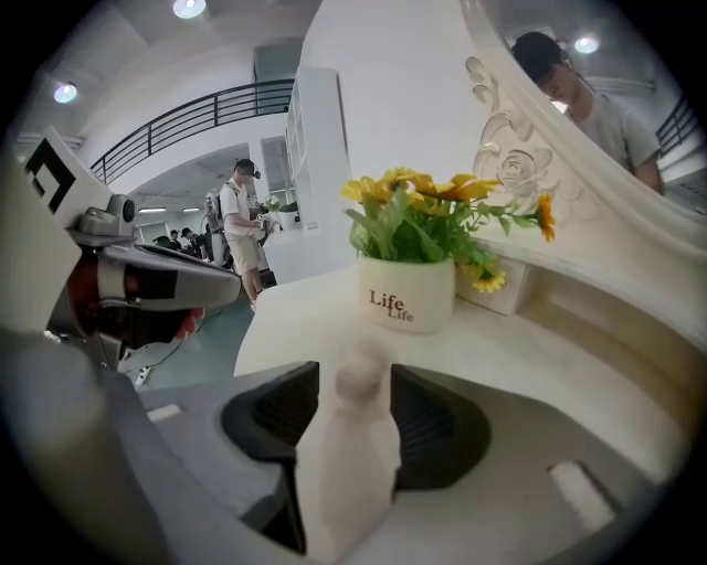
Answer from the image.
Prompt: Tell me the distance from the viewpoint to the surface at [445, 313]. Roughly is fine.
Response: The surface at [445, 313] has a depth from the camera of 164 mm.

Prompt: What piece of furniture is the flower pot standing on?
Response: A white dressing table

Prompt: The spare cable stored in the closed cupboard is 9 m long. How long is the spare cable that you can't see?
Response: 9 m

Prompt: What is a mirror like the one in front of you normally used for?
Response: Looking at your reflection

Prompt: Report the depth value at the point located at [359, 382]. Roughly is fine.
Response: In camera coordinates, the point located at [359, 382] has a depth of 127 mm.

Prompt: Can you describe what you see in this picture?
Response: A gripper holds a pale, blurry object in front of a white dressing table with a mirror and a pot of yellow flowers, while a person stands in the background.

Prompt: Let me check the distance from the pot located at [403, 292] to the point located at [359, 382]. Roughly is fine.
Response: Going straight from the pot located at [403, 292] to the point located at [359, 382] covers 90 mm.

